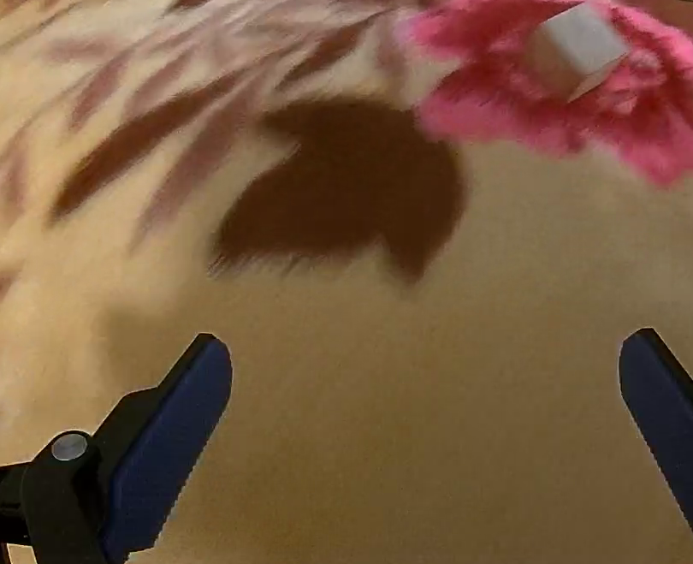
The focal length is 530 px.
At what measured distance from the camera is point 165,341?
168mm

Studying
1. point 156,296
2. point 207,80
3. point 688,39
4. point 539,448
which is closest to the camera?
point 539,448

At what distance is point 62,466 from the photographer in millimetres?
75

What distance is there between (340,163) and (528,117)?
92 millimetres

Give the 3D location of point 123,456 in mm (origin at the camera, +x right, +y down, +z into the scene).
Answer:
(-37, 29, 78)

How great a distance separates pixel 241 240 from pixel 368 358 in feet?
0.203

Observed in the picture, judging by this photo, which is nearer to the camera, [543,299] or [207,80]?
[543,299]

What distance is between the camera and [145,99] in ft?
0.691

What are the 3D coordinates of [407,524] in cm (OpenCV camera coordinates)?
(1.5, 7.0, 13.9)

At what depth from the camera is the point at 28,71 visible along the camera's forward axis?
21.5 centimetres

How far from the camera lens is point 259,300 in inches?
7.00

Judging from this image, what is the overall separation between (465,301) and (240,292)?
0.078 metres

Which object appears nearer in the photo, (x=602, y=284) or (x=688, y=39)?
(x=602, y=284)

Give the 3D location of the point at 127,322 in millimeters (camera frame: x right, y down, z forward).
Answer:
(-75, 16, 170)

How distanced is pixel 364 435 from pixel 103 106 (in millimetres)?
174

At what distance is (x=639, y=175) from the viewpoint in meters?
0.213

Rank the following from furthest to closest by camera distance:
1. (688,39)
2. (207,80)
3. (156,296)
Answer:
(688,39), (207,80), (156,296)

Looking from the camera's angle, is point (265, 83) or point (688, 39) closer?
point (265, 83)

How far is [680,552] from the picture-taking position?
0.378 feet

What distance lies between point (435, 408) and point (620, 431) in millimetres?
59

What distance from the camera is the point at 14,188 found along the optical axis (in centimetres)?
18.7

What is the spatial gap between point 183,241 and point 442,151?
110 millimetres

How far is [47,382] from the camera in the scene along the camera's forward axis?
15.6 centimetres
